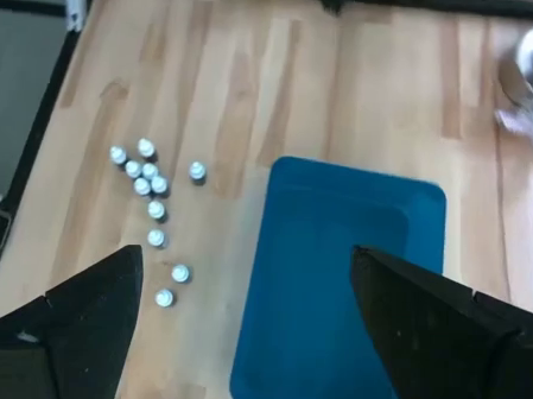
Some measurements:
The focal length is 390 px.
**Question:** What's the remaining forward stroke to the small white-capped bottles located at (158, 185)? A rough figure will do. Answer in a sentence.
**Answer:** The axial distance from the jaws to the small white-capped bottles located at (158, 185) is 33 centimeters.

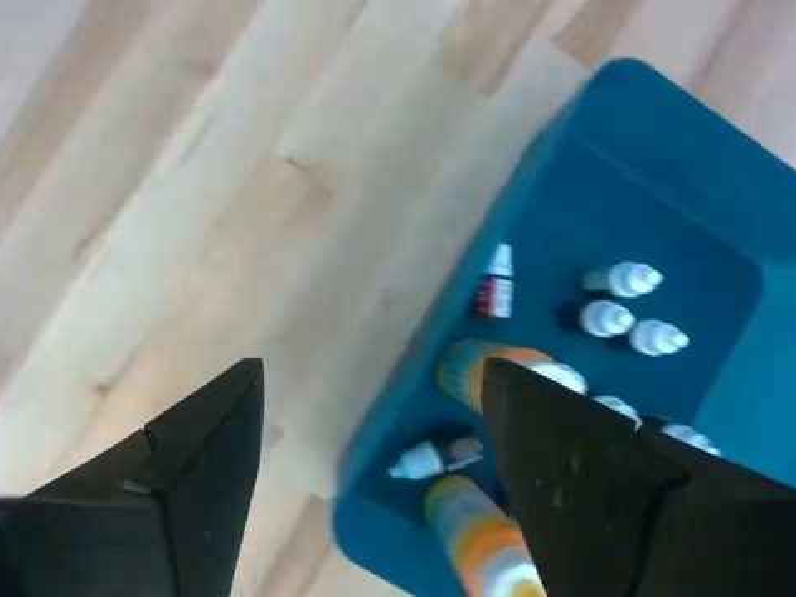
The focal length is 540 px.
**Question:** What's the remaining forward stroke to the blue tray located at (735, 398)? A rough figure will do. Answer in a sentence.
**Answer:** The axial distance from the jaws to the blue tray located at (735, 398) is 16 centimeters.

